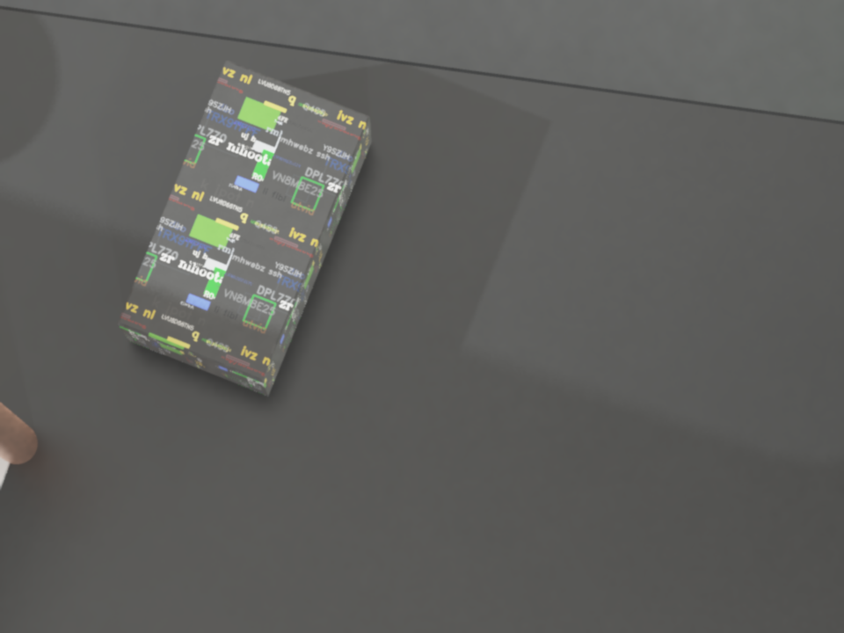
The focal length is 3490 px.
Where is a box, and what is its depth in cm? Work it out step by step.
Position in the image: (246, 228)
Endpoints: (190, 364), (302, 90)
Span in pixels = sqrt((302 - 190)^2 + (364 - 90)^2) = 296 px
True span ≈ 13.5 cm
Distance = focal length * true span / span in pixels = 3490 * 13.5 / 296 = 159.2 cm
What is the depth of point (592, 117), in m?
1.636
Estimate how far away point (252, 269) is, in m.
1.557
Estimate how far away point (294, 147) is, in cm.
156.4
